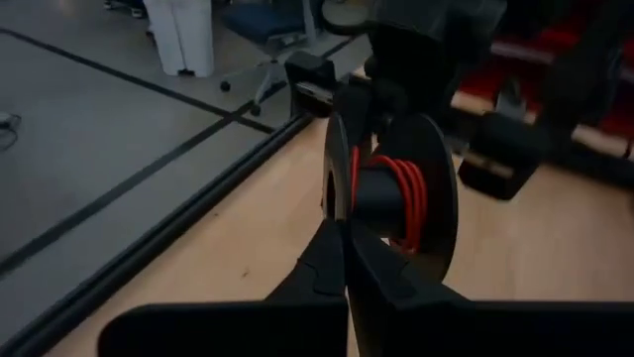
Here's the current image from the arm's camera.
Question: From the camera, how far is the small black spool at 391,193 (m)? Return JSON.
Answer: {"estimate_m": 0.125}

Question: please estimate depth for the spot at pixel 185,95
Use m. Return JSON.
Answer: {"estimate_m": 2.142}

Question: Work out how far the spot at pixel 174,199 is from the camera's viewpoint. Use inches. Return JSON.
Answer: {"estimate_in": 56.2}

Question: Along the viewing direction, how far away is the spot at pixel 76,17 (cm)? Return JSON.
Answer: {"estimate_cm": 309.8}

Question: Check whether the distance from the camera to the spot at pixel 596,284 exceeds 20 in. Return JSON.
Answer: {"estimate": false}

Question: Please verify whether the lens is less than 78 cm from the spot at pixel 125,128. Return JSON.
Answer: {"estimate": false}

